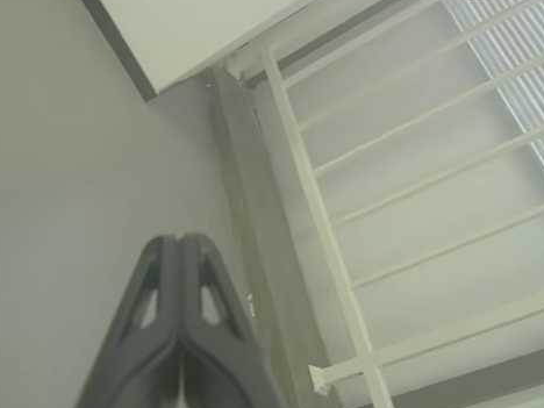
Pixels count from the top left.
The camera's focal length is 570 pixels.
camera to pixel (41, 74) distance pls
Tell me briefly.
The camera is 1004 mm from pixel (41, 74).
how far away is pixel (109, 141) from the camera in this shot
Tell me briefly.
1110 mm from the camera.
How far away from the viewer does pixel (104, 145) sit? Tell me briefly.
The camera is 1092 mm from pixel (104, 145).
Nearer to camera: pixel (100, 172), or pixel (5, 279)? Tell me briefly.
Looks like pixel (5, 279).
